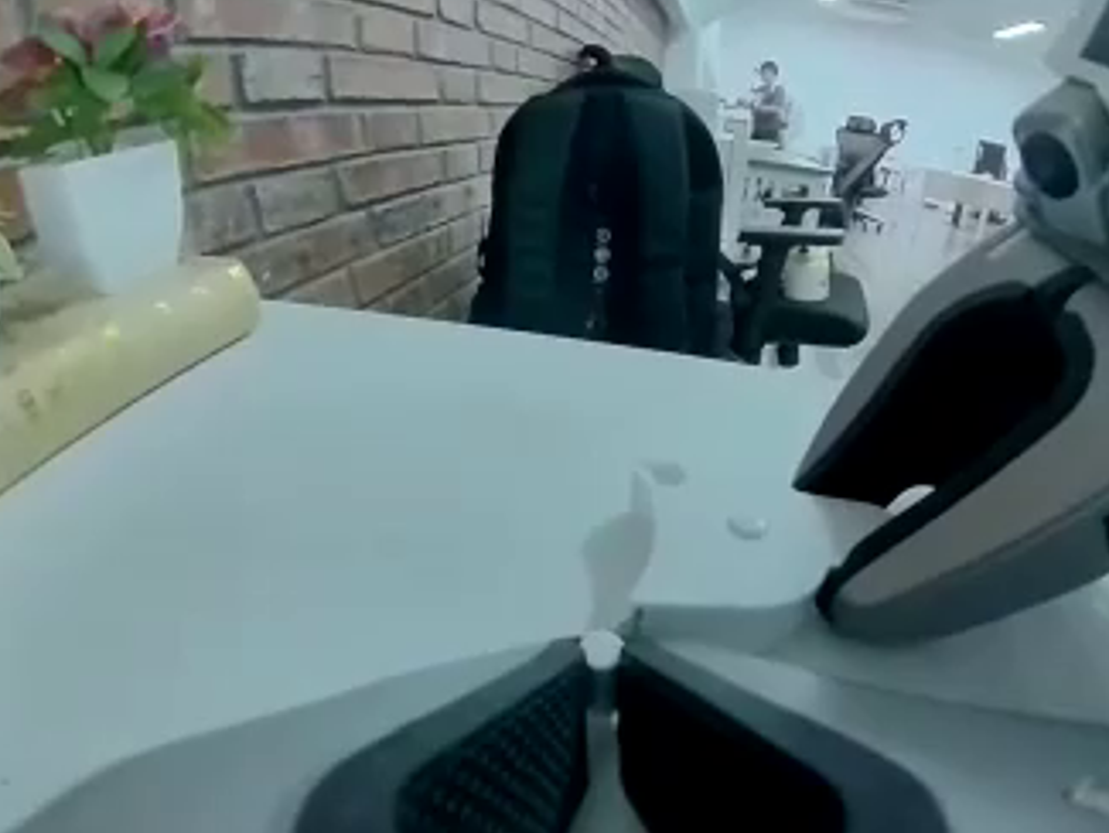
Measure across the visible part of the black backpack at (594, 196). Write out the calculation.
Actual size ≈ 30.6 cm
Edges: (493, 182), (723, 215)
Size in pixels = √((723 - 493)² + (215 - 182)²) = 232 px
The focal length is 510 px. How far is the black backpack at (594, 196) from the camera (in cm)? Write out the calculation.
Distance from the camera = focal length · actual size / size in pixels = 510 · 30.6 / 232 = 67.3 cm
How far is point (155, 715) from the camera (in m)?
0.089
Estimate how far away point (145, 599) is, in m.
0.116
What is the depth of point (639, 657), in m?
0.097
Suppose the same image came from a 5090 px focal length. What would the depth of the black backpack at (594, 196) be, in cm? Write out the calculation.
Distance from the camera = focal length · actual size / size in pixels = 5090 · 30.6 / 232 = 671.4 cm
